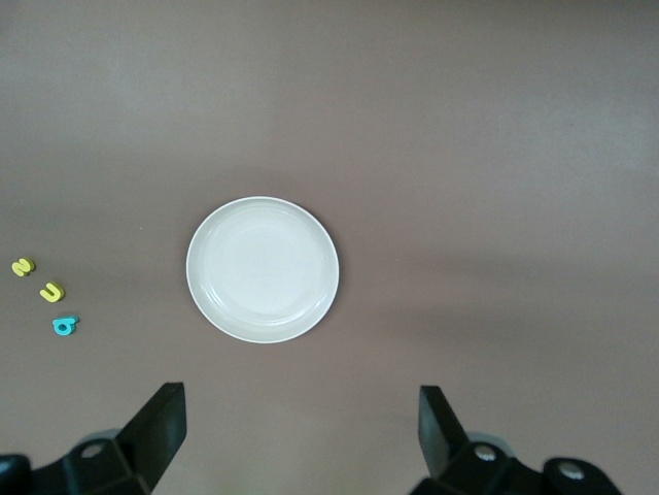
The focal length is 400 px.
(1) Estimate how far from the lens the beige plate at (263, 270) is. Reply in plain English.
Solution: From the lens, the beige plate at (263, 270) is about 541 mm away.
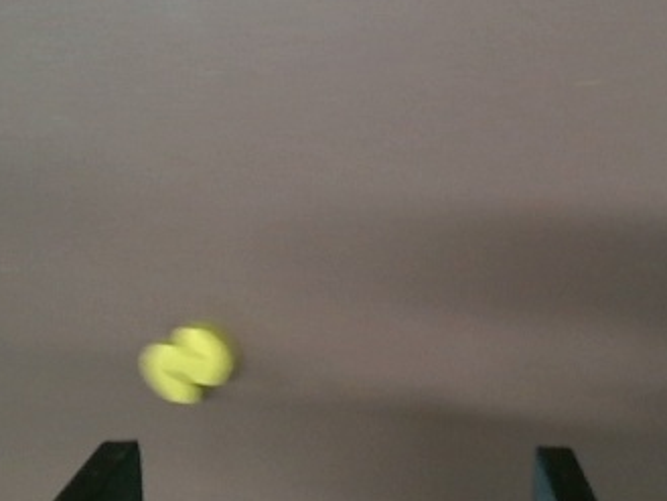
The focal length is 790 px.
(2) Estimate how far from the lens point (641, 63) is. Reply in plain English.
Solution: From the lens, point (641, 63) is about 217 mm away.
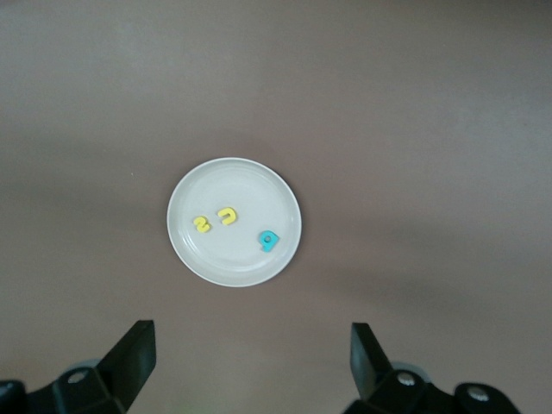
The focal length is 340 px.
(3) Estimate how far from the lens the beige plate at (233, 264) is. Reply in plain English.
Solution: From the lens, the beige plate at (233, 264) is about 529 mm away.
